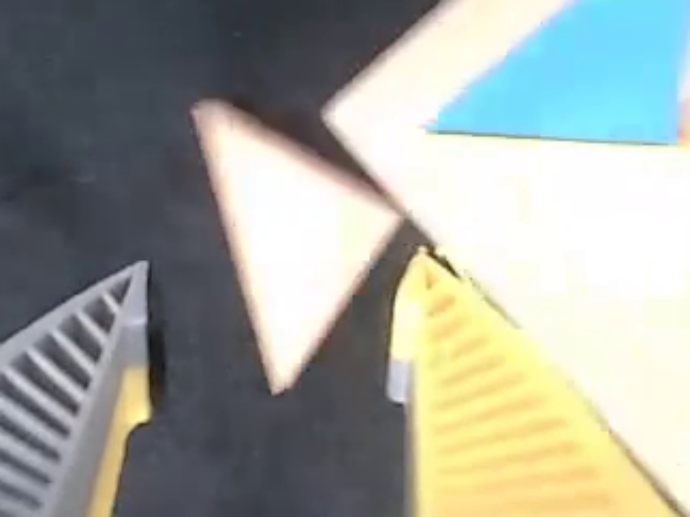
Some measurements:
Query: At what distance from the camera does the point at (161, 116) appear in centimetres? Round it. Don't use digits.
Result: fifteen centimetres
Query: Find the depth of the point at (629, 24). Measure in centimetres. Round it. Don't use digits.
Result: fourteen centimetres
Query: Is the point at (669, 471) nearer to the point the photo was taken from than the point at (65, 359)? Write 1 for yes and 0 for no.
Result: 0
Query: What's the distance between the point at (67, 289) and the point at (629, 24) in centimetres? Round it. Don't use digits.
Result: ten centimetres
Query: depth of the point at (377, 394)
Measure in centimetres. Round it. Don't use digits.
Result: seventeen centimetres
